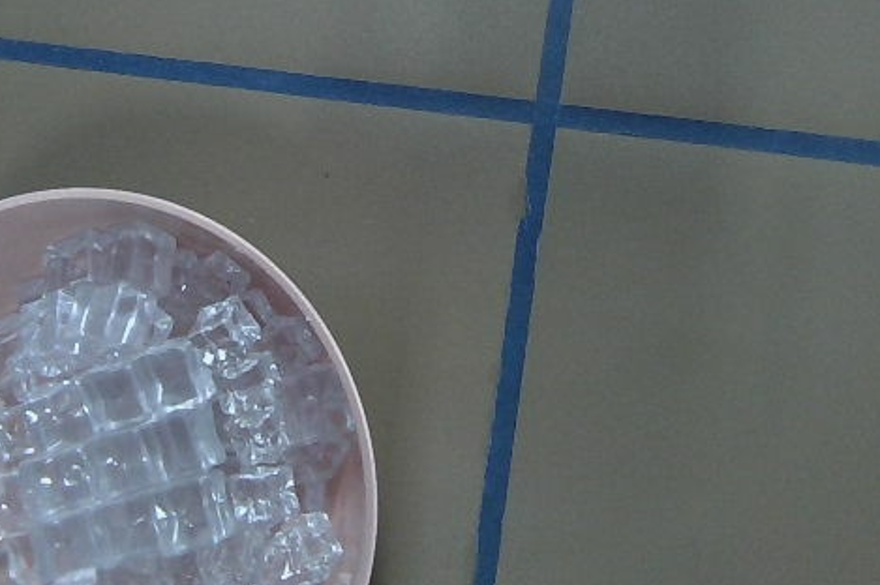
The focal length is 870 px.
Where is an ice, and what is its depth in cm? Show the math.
Location: (297, 559)
Endpoints: (272, 536), (320, 583)
Size in the image = sqrt((320 - 272)**2 + (583 - 536)**2) = 67 px
Actual size ~ 2.4 cm
Depth = focal length * actual size / size in the image = 870 * 2.4 / 67 = 31.2 cm
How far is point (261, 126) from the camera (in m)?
0.385
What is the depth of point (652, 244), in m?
0.361
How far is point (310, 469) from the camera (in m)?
0.322
